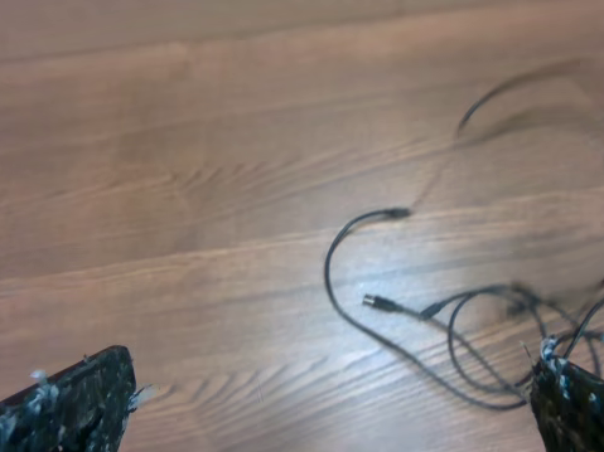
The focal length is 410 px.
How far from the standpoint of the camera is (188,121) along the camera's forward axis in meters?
0.635

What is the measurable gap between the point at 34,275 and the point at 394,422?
0.487 meters

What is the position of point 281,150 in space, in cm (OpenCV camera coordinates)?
(-2.8, -11.1, 60.6)

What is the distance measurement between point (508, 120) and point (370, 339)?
15.64 inches

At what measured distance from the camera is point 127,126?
25.11 inches

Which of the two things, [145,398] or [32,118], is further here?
[32,118]

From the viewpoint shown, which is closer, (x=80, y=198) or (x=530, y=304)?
(x=530, y=304)

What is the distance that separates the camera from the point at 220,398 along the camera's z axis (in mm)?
484

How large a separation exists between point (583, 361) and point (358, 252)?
307 mm

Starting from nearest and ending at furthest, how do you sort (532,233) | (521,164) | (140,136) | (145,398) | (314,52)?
(145,398), (532,233), (521,164), (140,136), (314,52)

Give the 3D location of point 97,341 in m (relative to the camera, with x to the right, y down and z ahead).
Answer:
(-0.246, 0.141, 0.519)

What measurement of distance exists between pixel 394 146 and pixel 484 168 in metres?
0.136

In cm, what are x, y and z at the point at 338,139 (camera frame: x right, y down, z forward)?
(5.6, -12.9, 60.8)

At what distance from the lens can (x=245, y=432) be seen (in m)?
0.468

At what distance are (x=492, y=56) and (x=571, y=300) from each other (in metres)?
0.412

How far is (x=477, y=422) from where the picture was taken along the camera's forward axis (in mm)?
453

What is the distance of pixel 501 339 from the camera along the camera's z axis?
485mm

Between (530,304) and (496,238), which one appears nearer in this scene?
(530,304)

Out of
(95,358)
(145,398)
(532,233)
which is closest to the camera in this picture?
(95,358)

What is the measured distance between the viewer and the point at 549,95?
617mm

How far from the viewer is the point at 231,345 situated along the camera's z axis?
1.661 feet

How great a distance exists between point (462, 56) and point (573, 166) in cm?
25.3

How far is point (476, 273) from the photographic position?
1.699 feet
